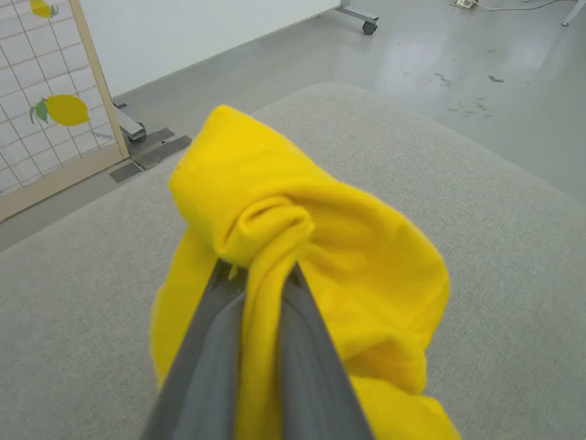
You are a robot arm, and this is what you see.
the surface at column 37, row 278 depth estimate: 297 mm
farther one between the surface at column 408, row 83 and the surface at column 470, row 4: the surface at column 470, row 4
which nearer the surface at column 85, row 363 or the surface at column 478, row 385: the surface at column 85, row 363
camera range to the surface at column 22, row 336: 260 mm
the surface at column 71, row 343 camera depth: 262 mm
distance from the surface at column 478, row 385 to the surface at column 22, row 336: 377 mm
